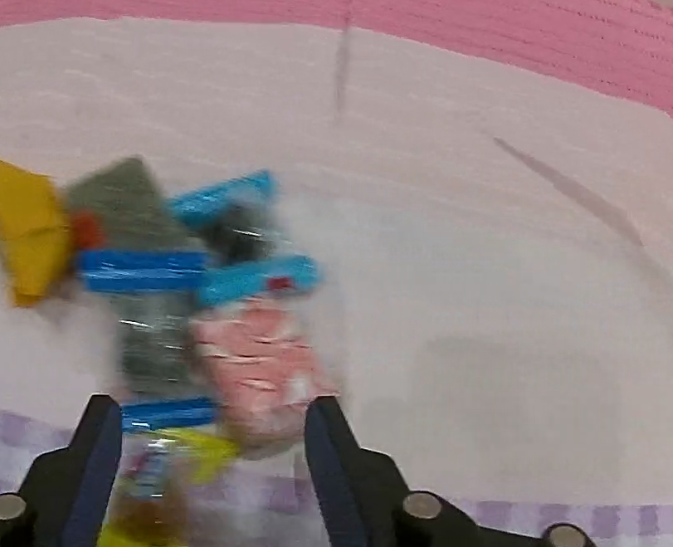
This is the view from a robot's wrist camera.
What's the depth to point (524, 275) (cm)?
The camera is 21.5 cm from point (524, 275).

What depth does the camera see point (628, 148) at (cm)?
The camera is 26.5 cm from point (628, 148).

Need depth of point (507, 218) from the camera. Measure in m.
About 0.228 m from the camera.

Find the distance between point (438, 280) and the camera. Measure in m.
The camera is 0.210 m from point (438, 280).

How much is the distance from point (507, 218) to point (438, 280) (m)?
I get 0.049 m.

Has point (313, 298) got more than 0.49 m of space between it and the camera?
nope

